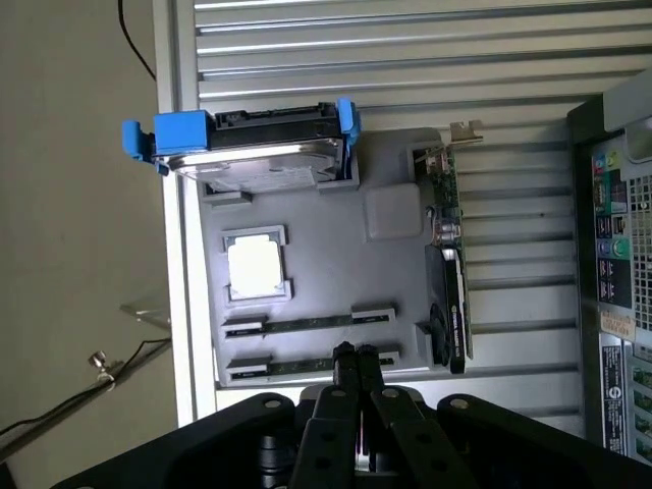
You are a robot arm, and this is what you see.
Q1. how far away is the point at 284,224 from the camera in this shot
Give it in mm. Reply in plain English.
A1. In camera coordinates, the point at 284,224 has a depth of 347mm.

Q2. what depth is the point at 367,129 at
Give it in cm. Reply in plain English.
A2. The distance from the camera to the point at 367,129 is 35.5cm.

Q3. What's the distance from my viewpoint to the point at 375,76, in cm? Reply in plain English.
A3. From the lens, the point at 375,76 is about 35.4cm away.

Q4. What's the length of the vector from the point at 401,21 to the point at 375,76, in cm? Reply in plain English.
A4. A straight line from the point at 401,21 to the point at 375,76 would be 5.3cm long.

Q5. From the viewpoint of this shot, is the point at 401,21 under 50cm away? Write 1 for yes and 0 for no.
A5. 1

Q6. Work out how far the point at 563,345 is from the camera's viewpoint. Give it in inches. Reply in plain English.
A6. Along the camera's viewing axis, the point at 563,345 is 14.0in out.

